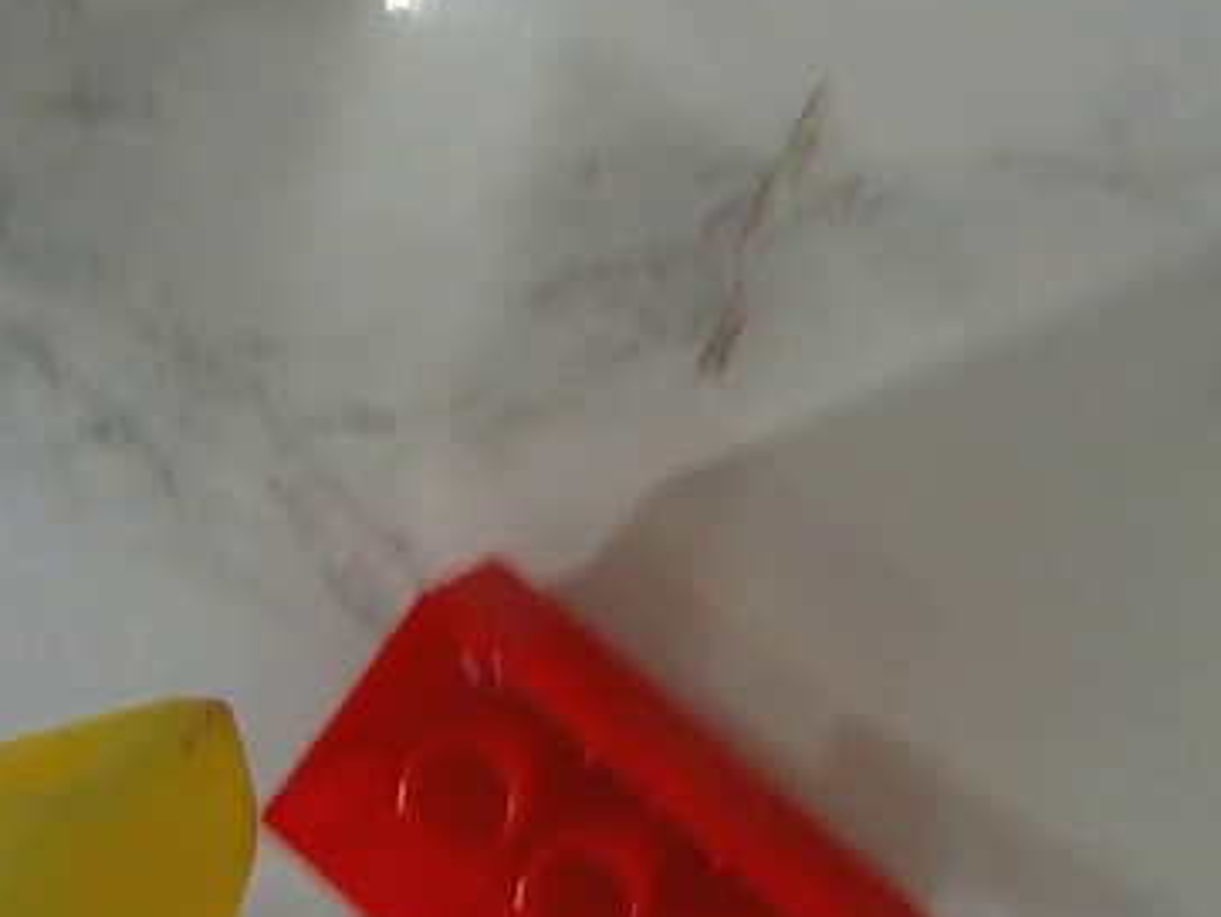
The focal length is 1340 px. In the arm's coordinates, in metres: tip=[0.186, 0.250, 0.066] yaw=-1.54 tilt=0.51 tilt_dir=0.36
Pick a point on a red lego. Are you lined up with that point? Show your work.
Red lego: at (610, 888)
Spot straight below the gripper: (901, 614)
Error right in the picture ≈ -0.028 m
Error up in the picture ≈ -0.025 m
Picture right, in the arm's axes = (cos(yaw), sin(yaw)) = (cos(-1.54), sin(-1.54)) = (0.031, -1.000)
Picture up, in the arm's axes = (-sin(yaw), cos(yaw)) = (1.000, 0.031)
Move = error right × picture right + error up × picture up = -0.028 × (0.031, -1.000) + (-0.025) × (1.000, 0.031) = (-0.026, 0.027) m
Goal = tip + move = (0.186, 0.250) + (-0.026, 0.027) = (0.160, 0.277) m
Distance to move = √((-0.026)² + 0.027²) = 0.037 m
Lined up (within 0.02 m)? 0.037 ≥ 0.02, so no
